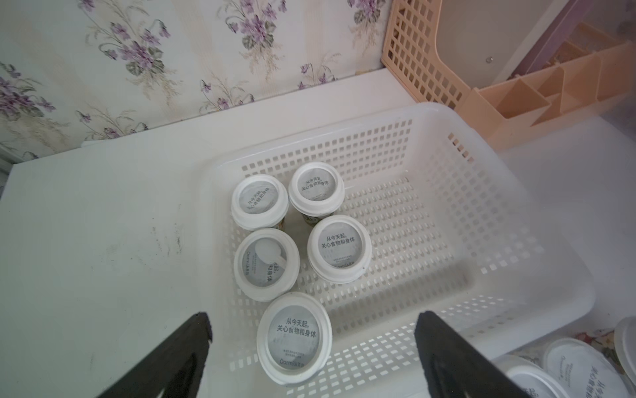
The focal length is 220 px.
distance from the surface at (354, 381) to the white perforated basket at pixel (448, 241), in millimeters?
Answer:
about 224 mm
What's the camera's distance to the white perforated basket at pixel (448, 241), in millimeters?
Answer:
about 324 mm
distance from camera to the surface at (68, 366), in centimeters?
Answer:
about 27.2 cm
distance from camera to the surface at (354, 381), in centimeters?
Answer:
about 19.5 cm
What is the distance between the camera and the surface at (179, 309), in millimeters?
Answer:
about 296 mm
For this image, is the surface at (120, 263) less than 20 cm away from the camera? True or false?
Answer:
false
